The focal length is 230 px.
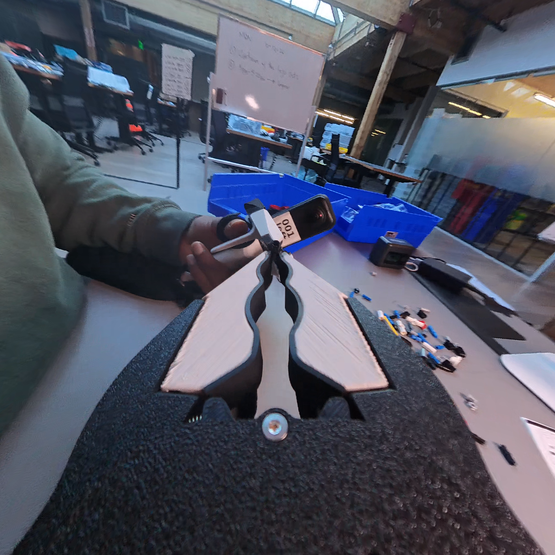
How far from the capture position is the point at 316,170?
2.53 m

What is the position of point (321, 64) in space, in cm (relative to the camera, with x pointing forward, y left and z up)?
(201.9, -38.0, 185.1)

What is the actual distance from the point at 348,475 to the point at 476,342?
448 millimetres

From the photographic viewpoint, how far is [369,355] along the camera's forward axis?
0.239 ft

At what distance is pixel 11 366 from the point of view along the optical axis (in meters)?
0.16

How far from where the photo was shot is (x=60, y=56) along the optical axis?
2.31 m

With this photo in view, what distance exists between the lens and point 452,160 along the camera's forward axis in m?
4.51

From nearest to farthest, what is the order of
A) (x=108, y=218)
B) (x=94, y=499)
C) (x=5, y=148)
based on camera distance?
(x=94, y=499), (x=5, y=148), (x=108, y=218)

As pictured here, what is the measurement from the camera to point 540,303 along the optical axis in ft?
8.10

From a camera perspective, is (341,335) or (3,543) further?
(3,543)

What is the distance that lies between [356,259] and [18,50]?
416.4 cm

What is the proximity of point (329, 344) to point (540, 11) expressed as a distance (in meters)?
5.92

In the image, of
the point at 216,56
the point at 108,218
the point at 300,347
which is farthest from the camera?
the point at 216,56

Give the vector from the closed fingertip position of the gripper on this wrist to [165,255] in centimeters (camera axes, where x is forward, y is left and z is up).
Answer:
(15.9, 15.0, 1.5)

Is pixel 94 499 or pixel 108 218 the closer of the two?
pixel 94 499

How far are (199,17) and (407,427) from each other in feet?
25.11

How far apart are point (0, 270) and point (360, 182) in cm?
400.8

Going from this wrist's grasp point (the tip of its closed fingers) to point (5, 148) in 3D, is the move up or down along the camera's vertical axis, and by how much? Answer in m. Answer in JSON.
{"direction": "up", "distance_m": 0.092}

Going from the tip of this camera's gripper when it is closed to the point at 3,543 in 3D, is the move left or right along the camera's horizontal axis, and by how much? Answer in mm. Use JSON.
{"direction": "left", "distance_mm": 139}

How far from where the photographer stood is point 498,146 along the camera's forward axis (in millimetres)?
3788

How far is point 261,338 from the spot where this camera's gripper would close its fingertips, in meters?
0.15

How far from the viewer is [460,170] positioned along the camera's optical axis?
4.35m

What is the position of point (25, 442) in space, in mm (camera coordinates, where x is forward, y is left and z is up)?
(152, 164, -107)

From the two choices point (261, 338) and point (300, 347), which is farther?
point (261, 338)

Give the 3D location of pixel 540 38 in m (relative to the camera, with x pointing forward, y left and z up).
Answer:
(3.120, -3.530, 3.197)

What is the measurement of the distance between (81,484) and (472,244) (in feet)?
17.34

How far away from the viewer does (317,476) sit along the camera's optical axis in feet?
0.15
